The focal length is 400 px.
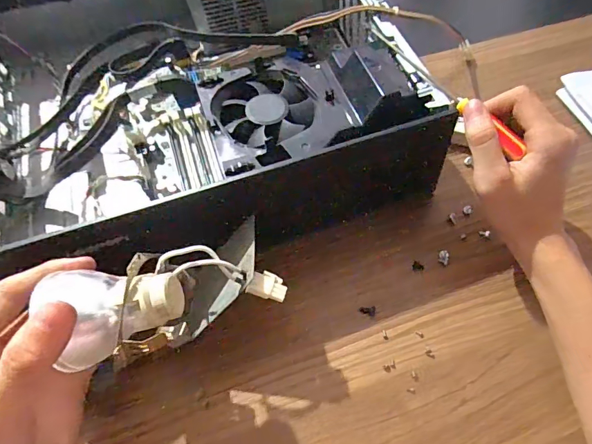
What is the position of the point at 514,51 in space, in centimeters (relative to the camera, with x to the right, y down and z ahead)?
(28.7, -22.2, 49.4)

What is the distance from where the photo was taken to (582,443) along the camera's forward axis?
244mm

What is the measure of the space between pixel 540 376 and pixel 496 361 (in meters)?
0.032

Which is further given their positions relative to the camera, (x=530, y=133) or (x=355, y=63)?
(x=355, y=63)

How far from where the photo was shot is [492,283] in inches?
12.45

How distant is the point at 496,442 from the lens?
10.20 inches

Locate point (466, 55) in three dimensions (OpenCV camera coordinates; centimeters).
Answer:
(20.1, -19.3, 44.9)

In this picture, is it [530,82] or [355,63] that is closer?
[355,63]

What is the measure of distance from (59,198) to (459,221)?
0.367 m

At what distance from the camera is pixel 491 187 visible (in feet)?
0.849

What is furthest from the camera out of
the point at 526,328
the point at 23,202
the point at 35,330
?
the point at 23,202

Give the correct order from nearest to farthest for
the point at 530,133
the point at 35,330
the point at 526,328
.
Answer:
the point at 35,330 < the point at 530,133 < the point at 526,328

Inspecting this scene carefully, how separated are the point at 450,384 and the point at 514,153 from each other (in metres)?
0.175

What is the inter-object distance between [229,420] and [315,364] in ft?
0.233

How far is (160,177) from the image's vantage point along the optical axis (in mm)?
394

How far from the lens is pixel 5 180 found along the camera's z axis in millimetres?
394

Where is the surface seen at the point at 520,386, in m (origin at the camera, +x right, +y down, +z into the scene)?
(0.166, 0.122, 0.271)

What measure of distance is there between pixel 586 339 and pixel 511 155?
0.136 m

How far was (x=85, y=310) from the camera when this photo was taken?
23.6cm

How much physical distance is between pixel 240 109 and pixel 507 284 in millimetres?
265

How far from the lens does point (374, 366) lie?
0.294 meters

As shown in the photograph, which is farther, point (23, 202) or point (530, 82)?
point (530, 82)

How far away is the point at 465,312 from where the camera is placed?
306 mm
